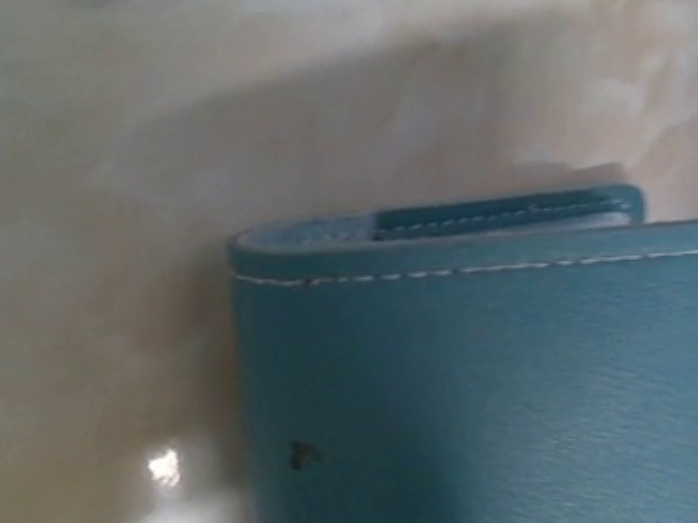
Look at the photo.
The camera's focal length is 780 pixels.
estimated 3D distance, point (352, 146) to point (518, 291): 34 mm
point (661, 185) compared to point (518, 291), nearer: Point (518, 291)
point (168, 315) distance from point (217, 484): 26 mm
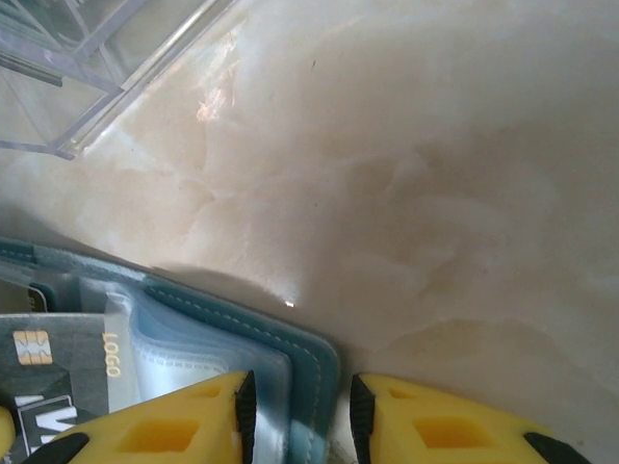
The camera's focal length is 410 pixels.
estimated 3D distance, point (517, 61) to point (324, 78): 32 mm
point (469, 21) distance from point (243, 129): 47 mm
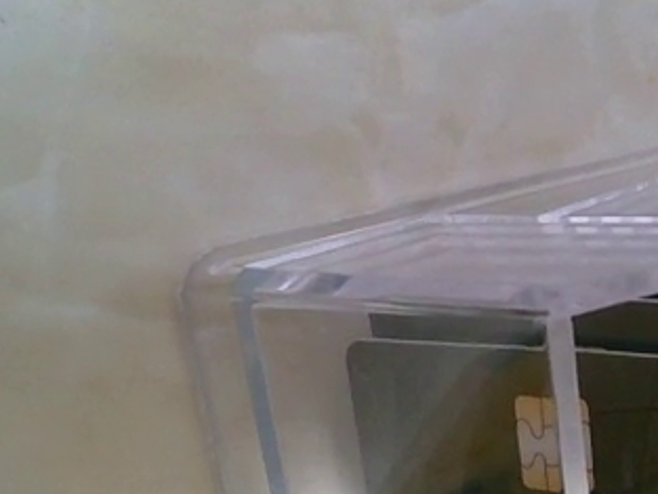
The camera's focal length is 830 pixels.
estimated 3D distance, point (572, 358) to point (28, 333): 58 mm
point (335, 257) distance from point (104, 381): 31 mm
